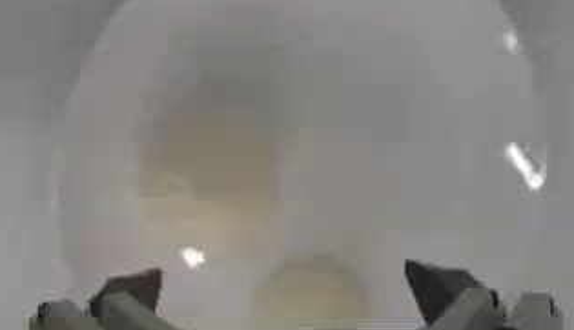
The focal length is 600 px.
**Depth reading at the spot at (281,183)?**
Approximately 0.364 m.

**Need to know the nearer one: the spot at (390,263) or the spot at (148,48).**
The spot at (148,48) is closest.

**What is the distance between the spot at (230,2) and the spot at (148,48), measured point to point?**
Close to 0.053 m.

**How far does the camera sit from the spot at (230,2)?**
I'd say 0.327 m.

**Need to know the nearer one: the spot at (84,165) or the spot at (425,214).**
That's the spot at (84,165).

